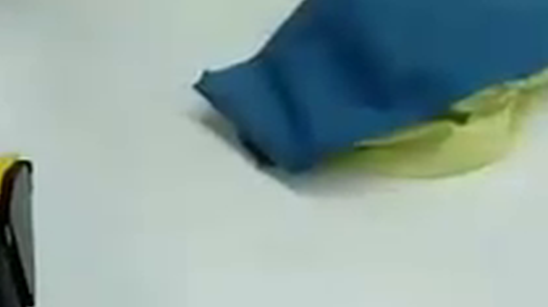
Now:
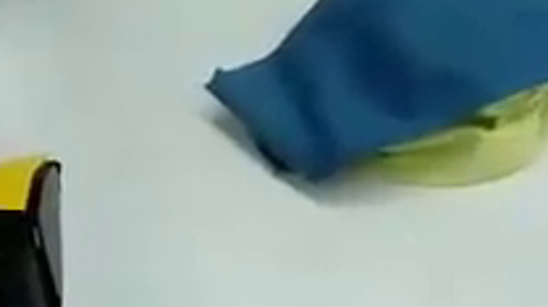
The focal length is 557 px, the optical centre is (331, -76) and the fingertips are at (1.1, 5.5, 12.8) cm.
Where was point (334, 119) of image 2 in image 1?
[314, 116]
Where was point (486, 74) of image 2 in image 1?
[459, 73]
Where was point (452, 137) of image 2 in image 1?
[426, 132]
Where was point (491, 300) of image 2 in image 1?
[464, 286]
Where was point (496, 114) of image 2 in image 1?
[468, 110]
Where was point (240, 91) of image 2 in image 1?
[226, 91]
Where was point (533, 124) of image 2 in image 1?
[504, 120]
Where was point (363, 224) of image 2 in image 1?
[341, 216]
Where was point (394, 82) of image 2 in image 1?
[371, 81]
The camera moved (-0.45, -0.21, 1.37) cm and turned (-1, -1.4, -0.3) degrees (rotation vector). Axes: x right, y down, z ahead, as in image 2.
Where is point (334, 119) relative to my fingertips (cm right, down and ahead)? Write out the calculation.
Match in image 1: (314, 116)
Lens distortion: small
Corrected for the turn = (314, 116) rotated by (1, 1.4, 0.3) degrees = (327, 105)
Disparity in y = 105 - 119 = -14 px
Pixels from centre = 105 - (-76) = 181 px
Depth = (focal length · move down - pixels from centre · move ahead) / disparity = (557 · (-0.21) - 181 · 1.37) / (-14) = (-116.97 - 247.97) / (-14) = -364.94 / (-14) = 26.1 cm
Right of the camera ≈ 0.1 cm
Down from the camera ≈ 9.6 cm
From the fingertips = (right, down, depth) - fingertips = (0.1, 9.6, 26.1) - (1.1, 5.5, 12.8) = (-1.0, 4.1, 13.3) cm
Between the fingers? no
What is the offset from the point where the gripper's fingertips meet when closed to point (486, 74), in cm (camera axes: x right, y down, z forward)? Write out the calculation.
Match in image 1: (459, 73)
Lens distortion: too large to triangulate
Depth ≈ 26.0 cm
Right of the camera ≈ 7.6 cm
Down from the camera ≈ 7.4 cm
From the fingertips = (right, down, depth) - fingertips = (7.6, 7.4, 26.0) - (1.1, 5.5, 12.8) = (6.5, 1.9, 13.2) cm
Between the fingers? no
